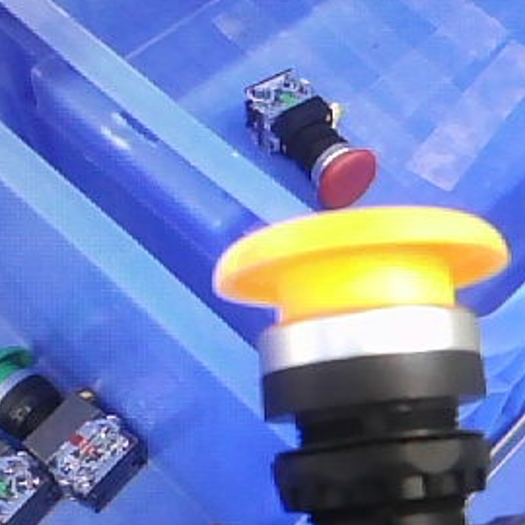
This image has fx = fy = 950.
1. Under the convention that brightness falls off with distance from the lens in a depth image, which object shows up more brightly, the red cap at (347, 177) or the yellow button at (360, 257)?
The yellow button.
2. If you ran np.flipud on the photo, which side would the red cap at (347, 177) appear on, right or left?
Right.
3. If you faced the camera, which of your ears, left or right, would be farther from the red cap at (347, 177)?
Right.
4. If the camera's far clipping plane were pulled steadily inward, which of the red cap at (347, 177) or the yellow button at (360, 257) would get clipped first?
The red cap.
